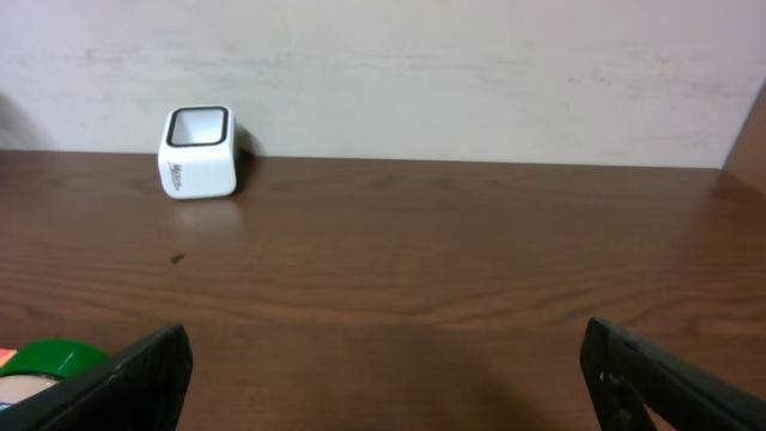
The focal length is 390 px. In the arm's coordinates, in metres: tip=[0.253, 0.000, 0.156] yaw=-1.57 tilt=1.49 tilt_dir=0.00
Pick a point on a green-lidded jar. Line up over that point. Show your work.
Green-lidded jar: at (52, 359)
Where the gripper would land: below the image
Gap right in the image ≈ -0.178 m
Gap up in the image ≈ 0.076 m
Image right, in the arm's axes = (cos(yaw), sin(yaw)) = (cos(-1.57), sin(-1.57)) = (0.001, -1.000)
Image up, in the arm's axes = (-sin(yaw), cos(yaw)) = (1.000, 0.001)
Move = gap right · image right + gap up · image up = -0.178 · (0.001, -1.000) + 0.076 · (1.000, 0.001) = (0.076, 0.178) m
New position = tip + move = (0.253, 0.000) + (0.076, 0.178) = (0.329, 0.178) m
Distance to move = √(0.076² + 0.178²) = 0.194 m
Lined up already (within 0.02 m)? 0.194 ≥ 0.02, so no
